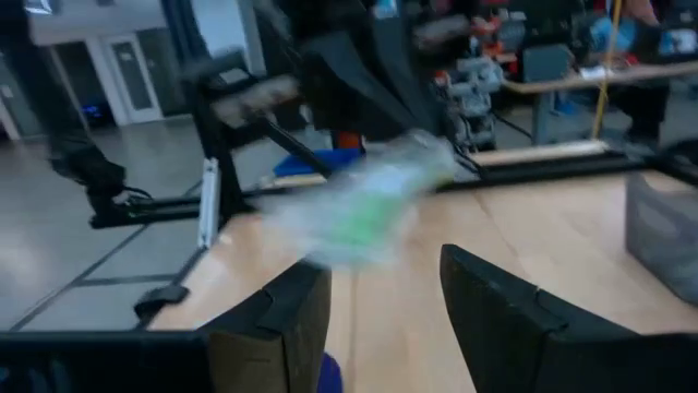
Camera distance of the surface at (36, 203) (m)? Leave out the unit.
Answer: 3.367
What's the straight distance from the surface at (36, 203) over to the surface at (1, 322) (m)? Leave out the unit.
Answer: 2.082
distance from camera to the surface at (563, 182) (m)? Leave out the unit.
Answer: 0.582
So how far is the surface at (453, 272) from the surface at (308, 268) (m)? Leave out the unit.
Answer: 0.039
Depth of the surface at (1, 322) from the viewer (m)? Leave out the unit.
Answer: 1.799
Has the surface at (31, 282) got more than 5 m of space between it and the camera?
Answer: No
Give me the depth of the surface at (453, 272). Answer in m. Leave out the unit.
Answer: 0.094
